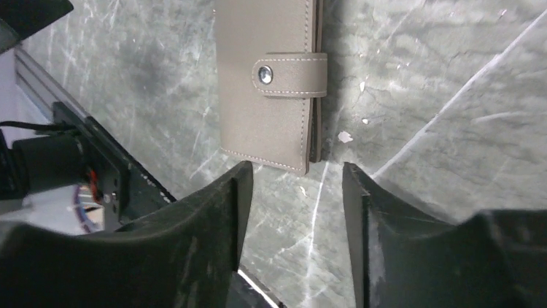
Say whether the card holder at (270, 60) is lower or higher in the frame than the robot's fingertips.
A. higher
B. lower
A.
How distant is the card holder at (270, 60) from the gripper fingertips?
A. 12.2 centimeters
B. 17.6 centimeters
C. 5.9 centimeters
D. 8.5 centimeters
C.
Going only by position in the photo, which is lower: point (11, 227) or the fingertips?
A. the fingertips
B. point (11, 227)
B.
